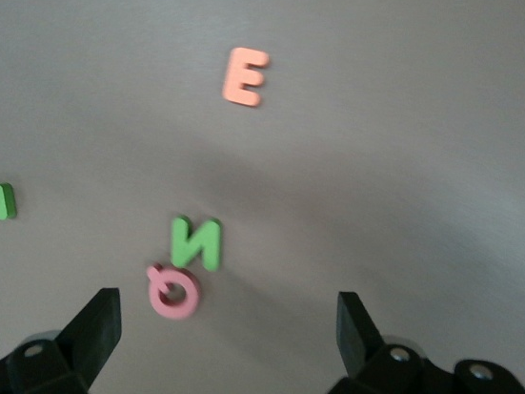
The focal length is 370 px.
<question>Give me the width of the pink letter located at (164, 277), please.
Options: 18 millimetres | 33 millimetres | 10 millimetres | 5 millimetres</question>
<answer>33 millimetres</answer>
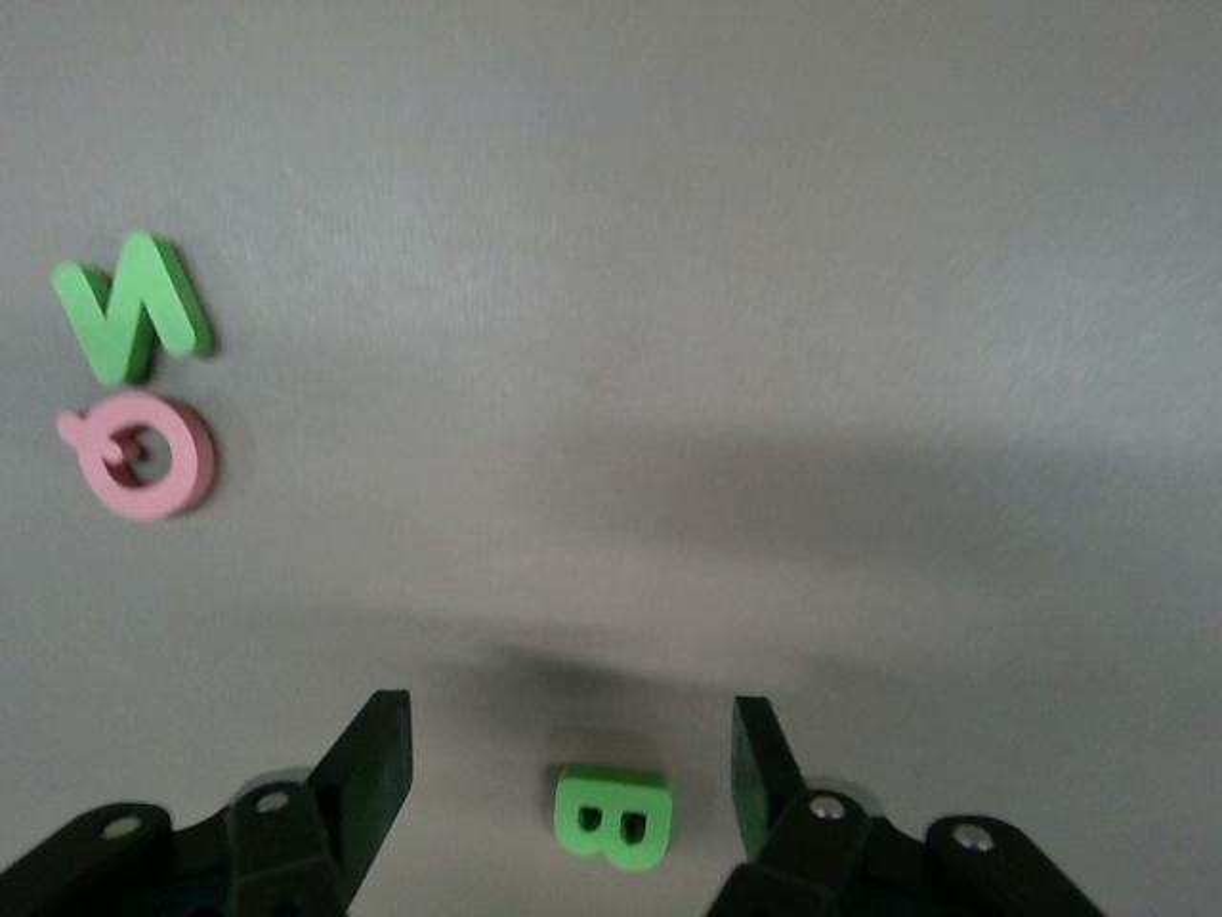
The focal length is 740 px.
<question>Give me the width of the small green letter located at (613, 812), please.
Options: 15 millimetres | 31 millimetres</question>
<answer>31 millimetres</answer>
